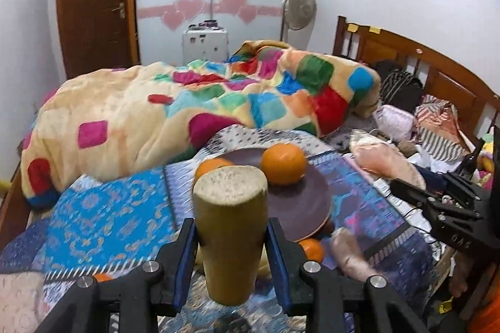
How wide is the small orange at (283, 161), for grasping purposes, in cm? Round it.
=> 7 centimetres
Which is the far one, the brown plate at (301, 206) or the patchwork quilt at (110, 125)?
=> the patchwork quilt
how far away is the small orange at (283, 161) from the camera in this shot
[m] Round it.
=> 0.31 metres
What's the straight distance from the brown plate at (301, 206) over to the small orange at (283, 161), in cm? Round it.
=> 7 centimetres
